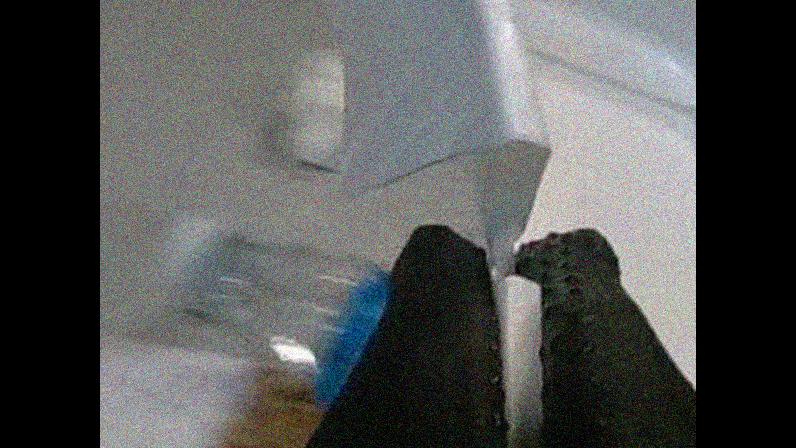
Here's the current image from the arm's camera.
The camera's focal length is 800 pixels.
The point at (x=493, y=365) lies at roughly 7 centimeters from the camera.
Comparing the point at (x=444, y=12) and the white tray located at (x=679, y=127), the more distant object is the white tray located at (x=679, y=127).
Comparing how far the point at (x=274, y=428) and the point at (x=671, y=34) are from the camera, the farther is the point at (x=274, y=428).
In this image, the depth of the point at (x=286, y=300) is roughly 25 centimeters.
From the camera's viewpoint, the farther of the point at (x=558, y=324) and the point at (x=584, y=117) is the point at (x=584, y=117).
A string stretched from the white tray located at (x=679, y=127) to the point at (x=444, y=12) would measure 12 centimeters.
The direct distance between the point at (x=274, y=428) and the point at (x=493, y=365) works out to 17 centimeters.
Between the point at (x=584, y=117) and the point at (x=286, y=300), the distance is 12 centimeters.
